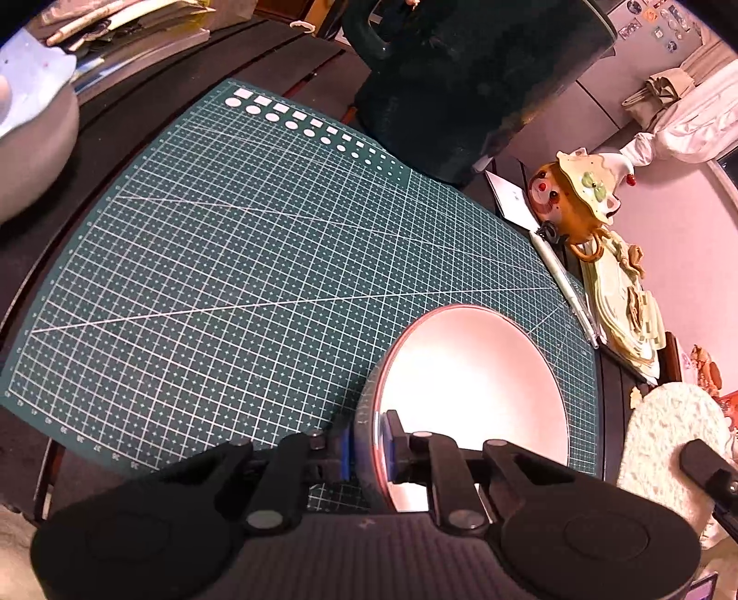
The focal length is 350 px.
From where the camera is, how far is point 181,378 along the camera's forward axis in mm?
146

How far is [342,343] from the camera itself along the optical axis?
19.2 cm

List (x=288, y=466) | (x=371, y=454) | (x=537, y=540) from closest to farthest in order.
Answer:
(x=537, y=540) < (x=288, y=466) < (x=371, y=454)

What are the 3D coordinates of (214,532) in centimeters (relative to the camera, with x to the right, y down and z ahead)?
(-2.8, 3.6, 5.2)

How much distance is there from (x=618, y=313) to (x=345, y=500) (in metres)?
0.398

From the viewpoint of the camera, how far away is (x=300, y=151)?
22.9 cm

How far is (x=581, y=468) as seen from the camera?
0.259 metres

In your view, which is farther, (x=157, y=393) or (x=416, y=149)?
(x=416, y=149)

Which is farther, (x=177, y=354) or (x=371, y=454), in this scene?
(x=177, y=354)

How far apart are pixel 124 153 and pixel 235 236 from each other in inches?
4.45

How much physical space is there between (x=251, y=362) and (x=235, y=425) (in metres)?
0.033

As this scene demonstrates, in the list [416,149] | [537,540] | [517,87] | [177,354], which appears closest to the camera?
[537,540]

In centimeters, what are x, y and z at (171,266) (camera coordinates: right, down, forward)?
(-10.4, -3.8, 16.0)

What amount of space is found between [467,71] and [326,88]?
0.153 meters

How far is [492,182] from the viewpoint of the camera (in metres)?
0.345

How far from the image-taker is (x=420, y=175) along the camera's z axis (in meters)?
0.284

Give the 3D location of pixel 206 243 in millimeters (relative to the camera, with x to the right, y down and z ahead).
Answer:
(-90, -54, 173)

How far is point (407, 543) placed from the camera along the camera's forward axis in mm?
53

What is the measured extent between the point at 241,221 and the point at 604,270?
16.79 inches

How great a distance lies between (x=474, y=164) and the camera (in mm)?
281

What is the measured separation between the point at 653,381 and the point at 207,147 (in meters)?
0.629

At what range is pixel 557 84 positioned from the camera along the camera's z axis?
0.191 m

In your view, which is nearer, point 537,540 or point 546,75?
point 537,540
